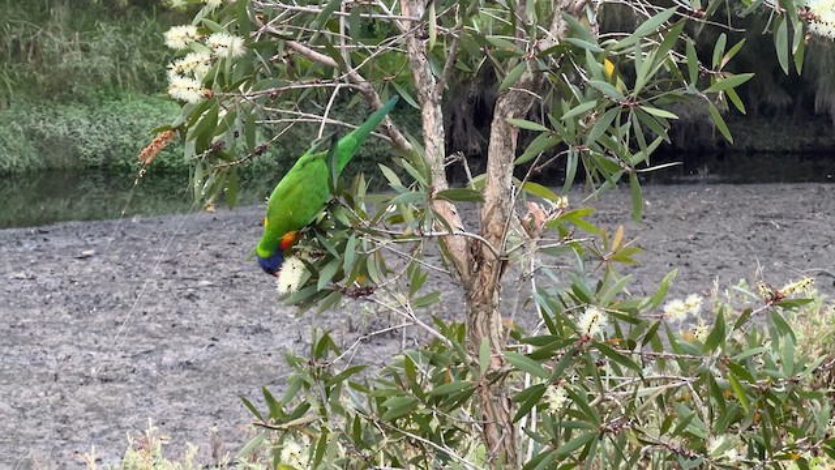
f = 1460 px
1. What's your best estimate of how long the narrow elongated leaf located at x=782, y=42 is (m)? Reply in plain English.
Based on the photo, the length of the narrow elongated leaf located at x=782, y=42 is estimated at 0.06 metres.
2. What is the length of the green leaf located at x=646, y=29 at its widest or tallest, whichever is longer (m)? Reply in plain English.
Based on the photo, the length of the green leaf located at x=646, y=29 is estimated at 0.08 metres.
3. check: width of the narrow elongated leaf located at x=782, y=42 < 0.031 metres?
Yep.
